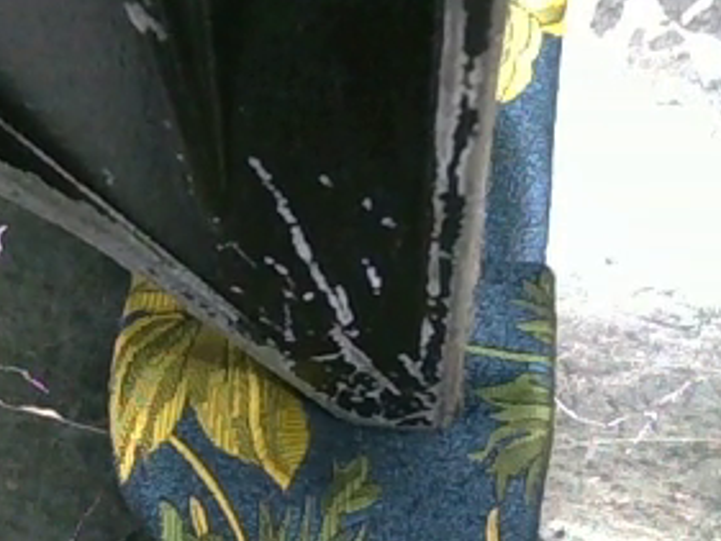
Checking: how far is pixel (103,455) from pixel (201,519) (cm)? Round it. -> 6 cm.
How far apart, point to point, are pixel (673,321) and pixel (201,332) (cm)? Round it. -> 8 cm.
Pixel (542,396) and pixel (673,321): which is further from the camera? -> Pixel (673,321).
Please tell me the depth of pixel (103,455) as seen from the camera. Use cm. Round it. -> 15 cm.
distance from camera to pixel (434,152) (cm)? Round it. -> 8 cm.
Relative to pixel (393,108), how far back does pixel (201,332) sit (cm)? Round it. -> 4 cm.
